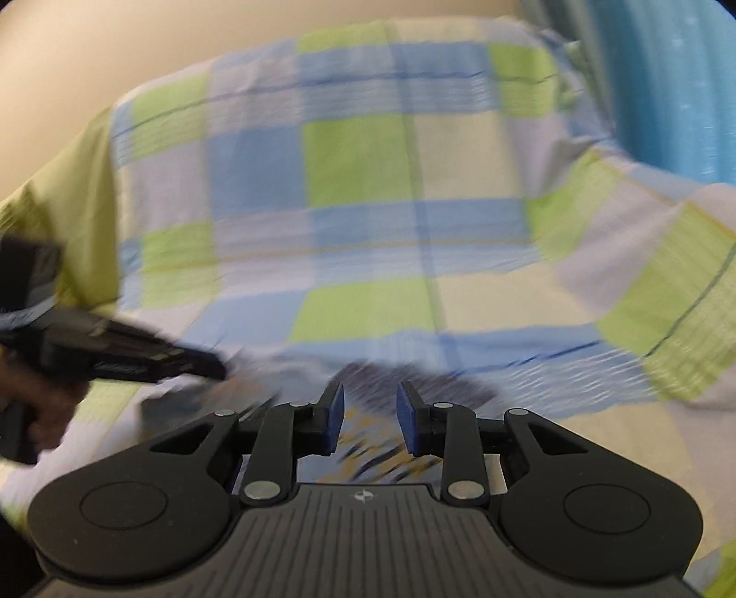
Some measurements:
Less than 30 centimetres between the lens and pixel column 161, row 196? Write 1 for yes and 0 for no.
0
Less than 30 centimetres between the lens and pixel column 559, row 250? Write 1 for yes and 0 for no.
0
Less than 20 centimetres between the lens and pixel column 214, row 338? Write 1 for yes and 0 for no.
0
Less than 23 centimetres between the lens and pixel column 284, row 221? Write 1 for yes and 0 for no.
0
